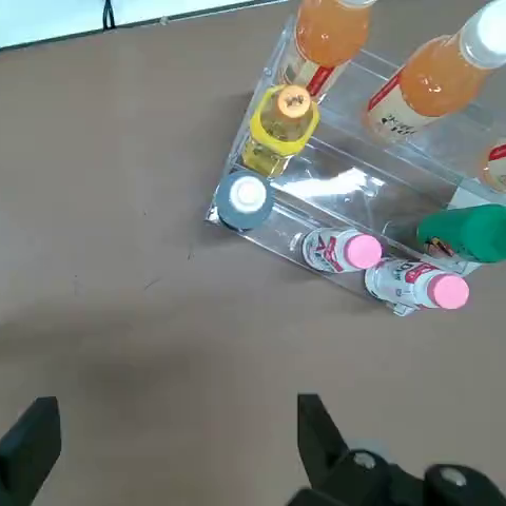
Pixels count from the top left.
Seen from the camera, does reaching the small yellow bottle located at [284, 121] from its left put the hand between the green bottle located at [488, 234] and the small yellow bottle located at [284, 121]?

no

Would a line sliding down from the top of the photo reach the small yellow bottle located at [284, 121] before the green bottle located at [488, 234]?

yes

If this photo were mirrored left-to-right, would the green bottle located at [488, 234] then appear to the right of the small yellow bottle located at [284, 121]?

no

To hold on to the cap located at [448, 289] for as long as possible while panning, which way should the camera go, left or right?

right

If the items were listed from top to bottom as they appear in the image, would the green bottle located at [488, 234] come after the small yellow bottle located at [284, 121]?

yes

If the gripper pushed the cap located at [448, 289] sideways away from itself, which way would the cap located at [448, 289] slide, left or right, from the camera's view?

right

